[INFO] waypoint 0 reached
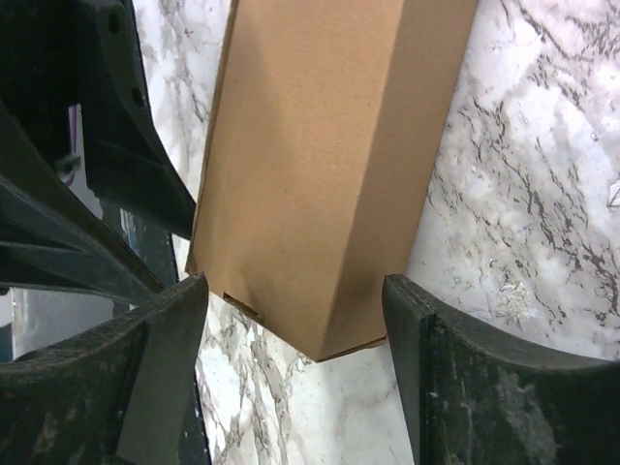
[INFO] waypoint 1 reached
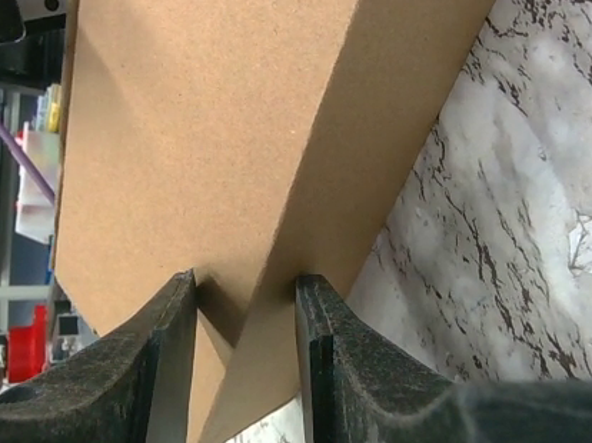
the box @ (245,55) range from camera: 12 cm
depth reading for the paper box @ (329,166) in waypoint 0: 14 cm
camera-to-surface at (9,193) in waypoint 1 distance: 211 cm
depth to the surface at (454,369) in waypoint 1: 14 cm
